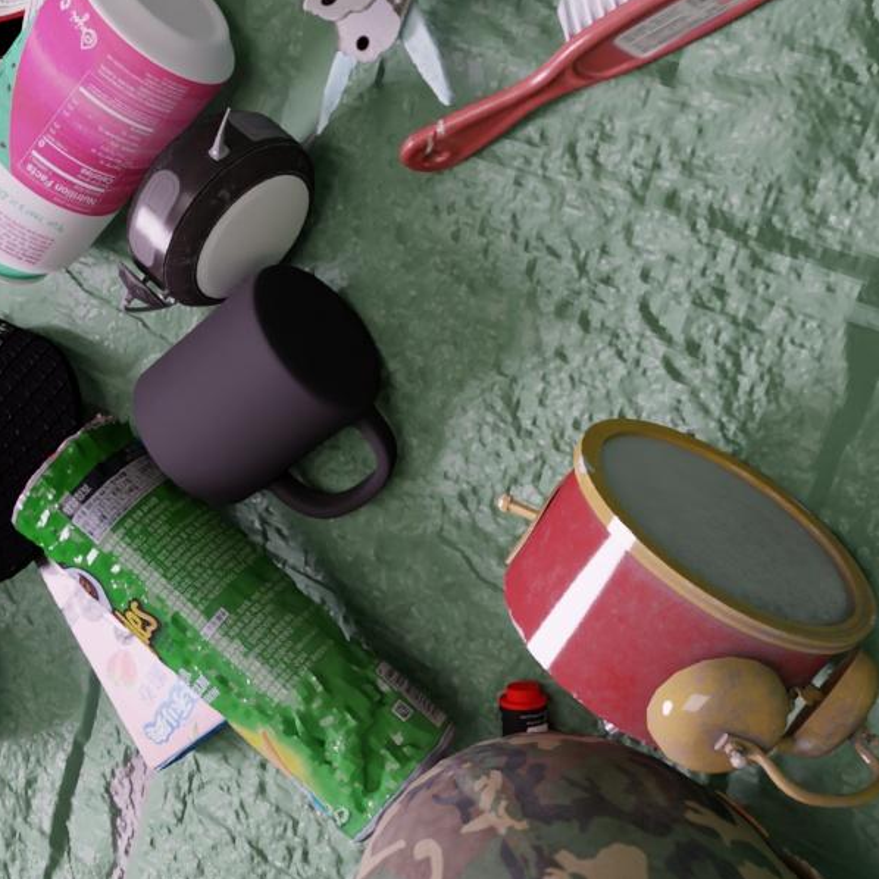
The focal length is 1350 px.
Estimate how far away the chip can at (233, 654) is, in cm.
62.5
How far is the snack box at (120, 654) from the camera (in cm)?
70.7
